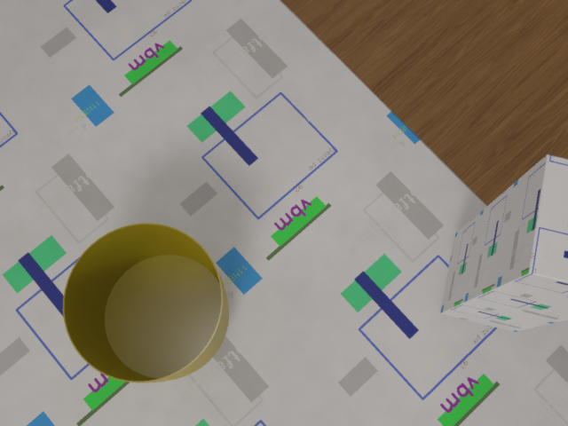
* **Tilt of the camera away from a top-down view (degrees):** 15
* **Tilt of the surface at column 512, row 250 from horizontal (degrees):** 90
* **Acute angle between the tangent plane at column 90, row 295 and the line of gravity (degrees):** 2
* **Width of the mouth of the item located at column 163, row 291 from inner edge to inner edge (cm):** 11.6
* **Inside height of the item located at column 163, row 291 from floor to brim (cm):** 10.6
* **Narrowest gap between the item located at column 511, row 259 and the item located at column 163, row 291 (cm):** 18.7
